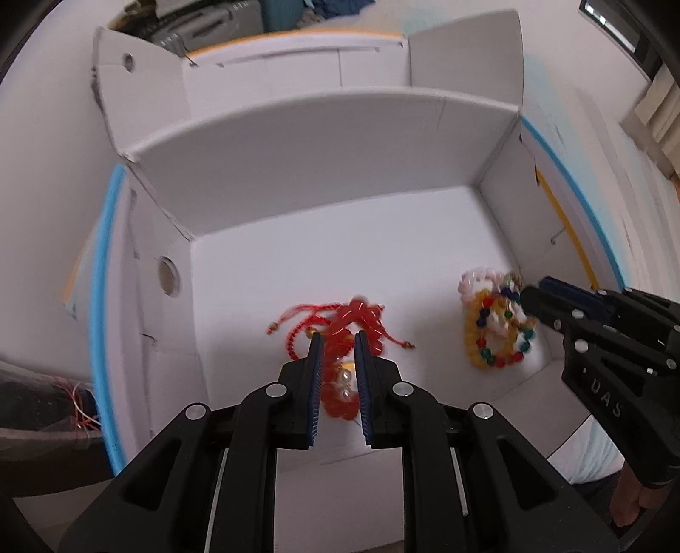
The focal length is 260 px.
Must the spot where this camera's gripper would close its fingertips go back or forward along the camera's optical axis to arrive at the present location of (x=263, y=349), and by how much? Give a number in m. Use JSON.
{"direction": "forward", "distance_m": 0.065}

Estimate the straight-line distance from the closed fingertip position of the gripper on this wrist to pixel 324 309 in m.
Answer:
0.079

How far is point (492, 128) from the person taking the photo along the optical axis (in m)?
0.183

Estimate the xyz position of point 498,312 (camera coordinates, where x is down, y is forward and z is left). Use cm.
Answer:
(2.9, 19.6, -14.0)

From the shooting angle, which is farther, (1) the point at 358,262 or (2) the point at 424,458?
(1) the point at 358,262

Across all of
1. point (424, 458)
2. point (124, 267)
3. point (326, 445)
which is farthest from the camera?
point (326, 445)

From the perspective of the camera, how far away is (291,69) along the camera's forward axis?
0.275 metres

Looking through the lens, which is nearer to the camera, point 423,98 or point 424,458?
point 424,458

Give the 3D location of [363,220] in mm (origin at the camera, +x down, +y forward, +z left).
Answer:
(-55, 240, -24)

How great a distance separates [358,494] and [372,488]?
13mm

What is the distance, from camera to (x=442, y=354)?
199 millimetres

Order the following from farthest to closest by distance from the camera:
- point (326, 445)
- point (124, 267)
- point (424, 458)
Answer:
point (326, 445), point (124, 267), point (424, 458)

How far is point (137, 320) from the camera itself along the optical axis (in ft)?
0.389

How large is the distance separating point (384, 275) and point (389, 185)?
0.295 feet

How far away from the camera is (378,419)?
2.58 inches

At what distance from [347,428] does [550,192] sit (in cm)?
26.3

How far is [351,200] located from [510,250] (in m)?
0.181

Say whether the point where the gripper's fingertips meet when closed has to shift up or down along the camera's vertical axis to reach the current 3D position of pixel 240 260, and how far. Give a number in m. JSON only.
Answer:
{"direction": "up", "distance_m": 0.052}

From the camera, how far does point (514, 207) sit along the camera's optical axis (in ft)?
0.712

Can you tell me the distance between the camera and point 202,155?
148 mm

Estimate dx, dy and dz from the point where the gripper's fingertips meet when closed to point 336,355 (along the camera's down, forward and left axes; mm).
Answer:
(16, 41, 0)

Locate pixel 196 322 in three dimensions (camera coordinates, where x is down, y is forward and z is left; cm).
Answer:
(3.7, 20.0, 12.1)

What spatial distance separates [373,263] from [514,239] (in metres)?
0.160

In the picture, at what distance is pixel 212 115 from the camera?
0.419 feet

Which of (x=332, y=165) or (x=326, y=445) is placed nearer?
(x=326, y=445)

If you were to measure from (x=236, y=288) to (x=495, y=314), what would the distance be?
225 millimetres

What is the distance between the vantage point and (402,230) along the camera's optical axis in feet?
0.782
